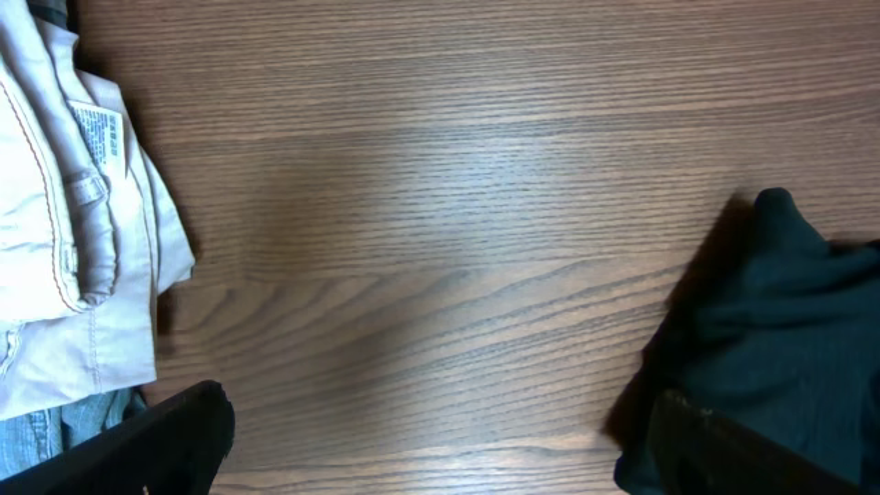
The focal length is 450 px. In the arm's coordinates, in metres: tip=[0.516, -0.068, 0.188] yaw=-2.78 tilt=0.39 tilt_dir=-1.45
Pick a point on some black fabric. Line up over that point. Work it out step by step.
Black fabric: pixel (767, 351)
Spot straight below the gripper: (410, 278)
Gap right in the picture ~ 0.226 m
Gap up in the picture ~ -0.043 m
Picture right, in the arm's axes = (cos(yaw), sin(yaw)) = (cos(-2.78), sin(-2.78)) = (-0.935, -0.354)
Picture up, in the arm's axes = (-sin(yaw), cos(yaw)) = (0.354, -0.935)
Move = gap right * picture right + gap up * picture up = 0.226 * (-0.935, -0.354) + (-0.043) * (0.354, -0.935) = (-0.227, -0.040) m
New position = tip + move = (0.516, -0.068) + (-0.227, -0.040) = (0.289, -0.108) m
Length of the move = sqrt((-0.227)**2 + (-0.040)**2) = 0.230 m
Lined up to begin with (within 0.02 m)? 0.230 >= 0.02, so no
